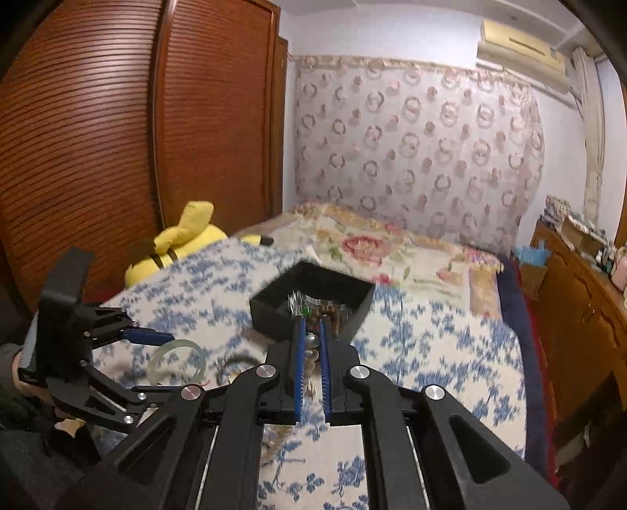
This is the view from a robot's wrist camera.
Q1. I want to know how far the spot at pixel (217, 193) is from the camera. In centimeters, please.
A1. 108.5 cm

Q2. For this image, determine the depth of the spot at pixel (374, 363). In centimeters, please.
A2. 28.2 cm

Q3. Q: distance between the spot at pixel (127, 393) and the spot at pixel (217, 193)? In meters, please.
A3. 1.103 m

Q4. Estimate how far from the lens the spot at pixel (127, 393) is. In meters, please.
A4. 0.130 m

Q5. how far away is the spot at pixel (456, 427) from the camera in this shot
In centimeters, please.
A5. 5.0 cm

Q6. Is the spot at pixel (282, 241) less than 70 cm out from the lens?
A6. nope

